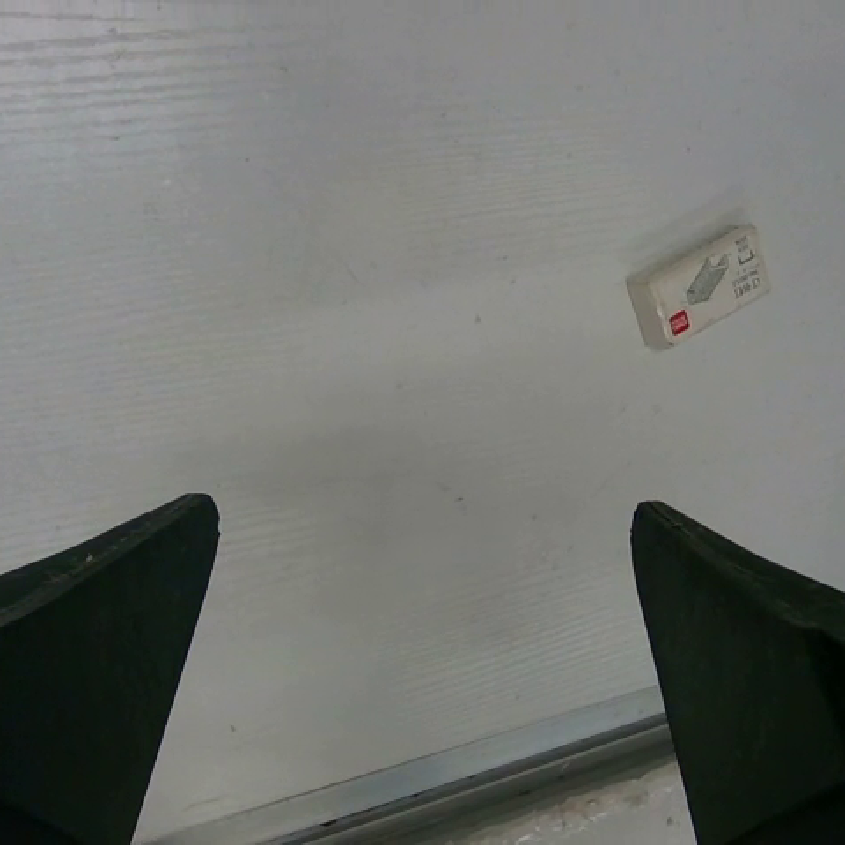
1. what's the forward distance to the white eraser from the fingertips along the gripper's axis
13.6 centimeters.
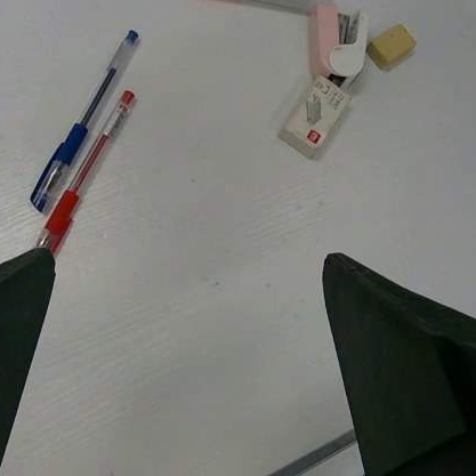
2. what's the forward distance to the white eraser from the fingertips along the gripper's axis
17.2 centimeters.
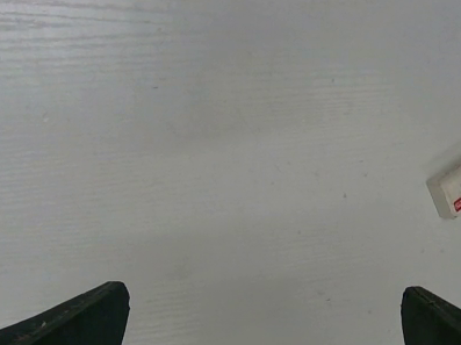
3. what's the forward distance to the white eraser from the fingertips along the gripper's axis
14.7 centimeters.
